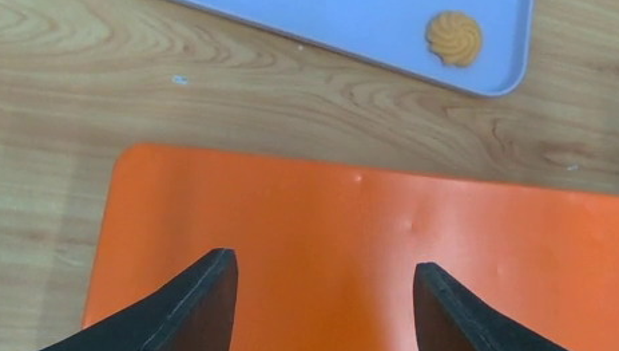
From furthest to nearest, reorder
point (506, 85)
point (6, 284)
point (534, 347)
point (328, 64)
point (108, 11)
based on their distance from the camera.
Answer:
1. point (506, 85)
2. point (328, 64)
3. point (108, 11)
4. point (6, 284)
5. point (534, 347)

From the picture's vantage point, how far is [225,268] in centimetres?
13.3

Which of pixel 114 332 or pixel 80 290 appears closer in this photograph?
pixel 114 332

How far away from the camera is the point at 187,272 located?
127 mm

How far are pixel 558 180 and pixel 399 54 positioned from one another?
152 millimetres

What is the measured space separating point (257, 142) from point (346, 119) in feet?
0.208

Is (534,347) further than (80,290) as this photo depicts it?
No

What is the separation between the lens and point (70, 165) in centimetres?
33.3

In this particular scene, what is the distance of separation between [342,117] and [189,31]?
4.41 inches

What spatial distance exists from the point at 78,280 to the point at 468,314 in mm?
271

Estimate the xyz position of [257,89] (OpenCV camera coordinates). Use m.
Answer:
(-0.033, -0.055, 0.373)

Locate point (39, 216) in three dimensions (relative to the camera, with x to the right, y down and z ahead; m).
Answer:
(-0.150, 0.023, 0.322)

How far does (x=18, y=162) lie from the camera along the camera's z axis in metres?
0.325

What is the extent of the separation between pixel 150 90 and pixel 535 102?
0.910ft

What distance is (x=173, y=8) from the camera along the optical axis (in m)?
0.368

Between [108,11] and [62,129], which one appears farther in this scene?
[108,11]

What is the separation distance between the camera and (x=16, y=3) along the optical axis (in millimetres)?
343

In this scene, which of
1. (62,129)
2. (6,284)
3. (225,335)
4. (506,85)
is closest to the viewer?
(225,335)

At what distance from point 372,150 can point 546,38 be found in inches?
7.04

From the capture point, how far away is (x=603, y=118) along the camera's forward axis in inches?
17.60

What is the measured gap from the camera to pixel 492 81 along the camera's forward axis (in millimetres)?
421

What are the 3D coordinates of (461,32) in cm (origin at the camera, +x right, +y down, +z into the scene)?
(10.9, -10.1, 41.3)

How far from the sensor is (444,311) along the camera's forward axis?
0.108 metres
